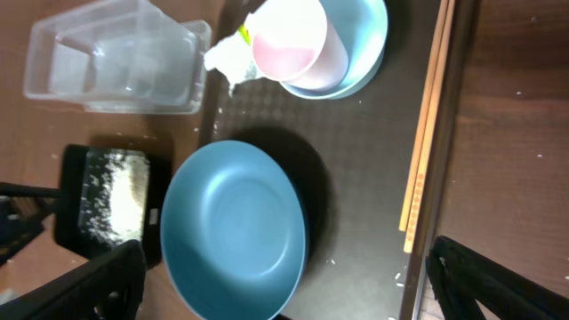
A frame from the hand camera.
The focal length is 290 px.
- Report the distance the small light-blue bowl @ (234, 240) lies ahead of the fingertips along the gripper's heading. Use centimeters.
- 21.8 cm
- With depth held fixed, what translation aligns the gripper with the small yellow-green printed wrapper? Use centimeters.
- Left: 4.7 cm / up: 6.6 cm
- distance camera the small yellow-green printed wrapper
Use centimeters.
- 34.2 cm
- how far left-right is the small light-blue bowl @ (234, 240) relative to the hand
Use centimeters.
- Left: 6.2 cm
- Is the pink cup located on the left relative to the gripper in this image? Yes or no?
- No
